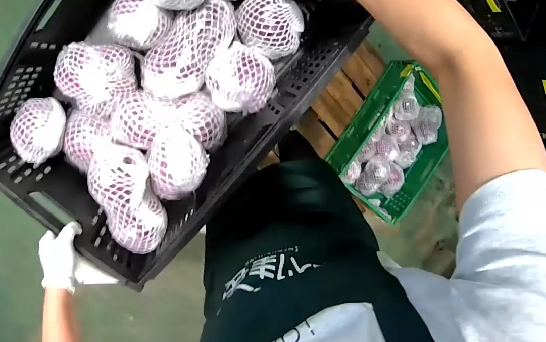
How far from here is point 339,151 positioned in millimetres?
1290

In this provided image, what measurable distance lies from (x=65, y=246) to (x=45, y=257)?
0.04m

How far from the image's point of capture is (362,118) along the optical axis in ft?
4.18

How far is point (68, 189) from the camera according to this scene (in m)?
0.50

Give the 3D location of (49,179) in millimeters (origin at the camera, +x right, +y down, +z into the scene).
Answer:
(-412, 17, 469)

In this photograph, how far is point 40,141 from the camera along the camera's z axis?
16.60 inches

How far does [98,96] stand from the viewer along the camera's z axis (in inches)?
17.36

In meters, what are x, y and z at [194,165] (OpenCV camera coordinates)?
(-0.119, -0.009, 0.463)

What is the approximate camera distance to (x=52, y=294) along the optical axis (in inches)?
13.41

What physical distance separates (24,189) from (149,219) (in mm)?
226

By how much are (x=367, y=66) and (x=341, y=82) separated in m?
0.15

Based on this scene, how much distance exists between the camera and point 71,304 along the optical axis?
1.167ft

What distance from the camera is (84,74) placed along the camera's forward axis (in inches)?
16.12

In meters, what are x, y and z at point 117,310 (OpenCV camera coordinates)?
(-0.867, 0.829, 1.512)

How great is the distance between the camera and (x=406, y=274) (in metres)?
0.27

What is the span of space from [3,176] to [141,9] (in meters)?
0.36
